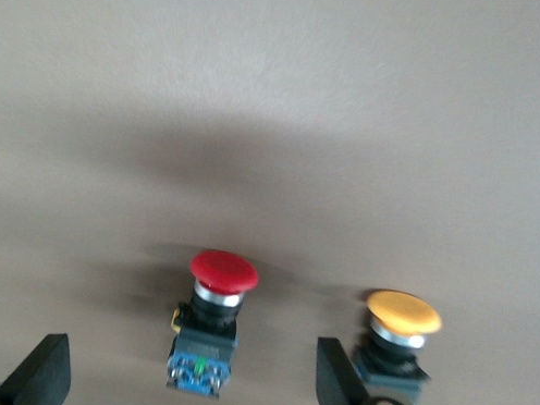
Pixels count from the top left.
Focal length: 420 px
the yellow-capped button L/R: Right.
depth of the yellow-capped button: 0.237 meters.
